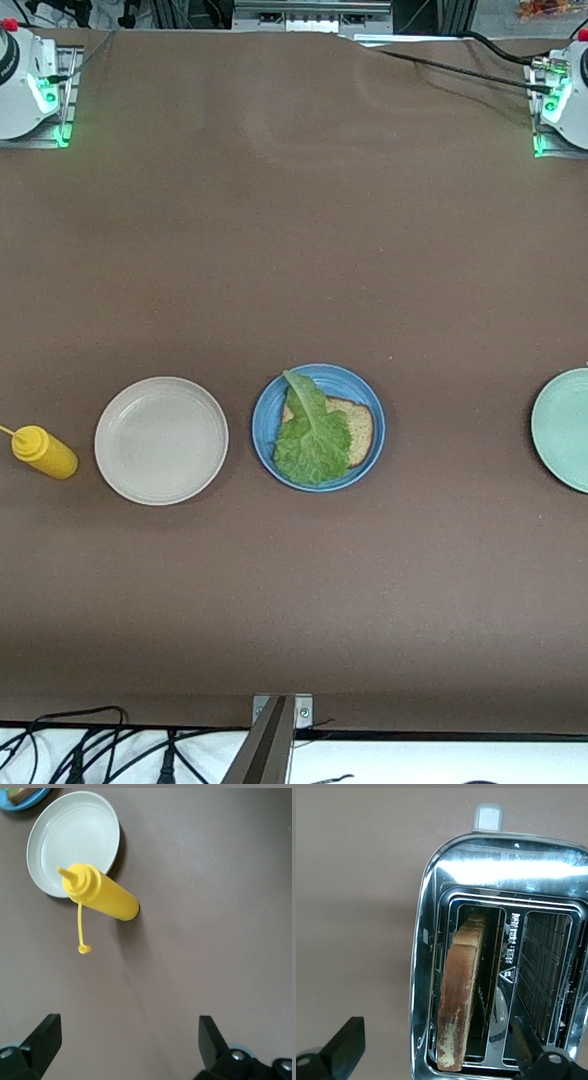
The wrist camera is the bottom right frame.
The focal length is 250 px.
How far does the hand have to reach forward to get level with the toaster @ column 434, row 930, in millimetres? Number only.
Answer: 35
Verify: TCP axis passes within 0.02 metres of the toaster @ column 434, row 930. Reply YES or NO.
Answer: NO
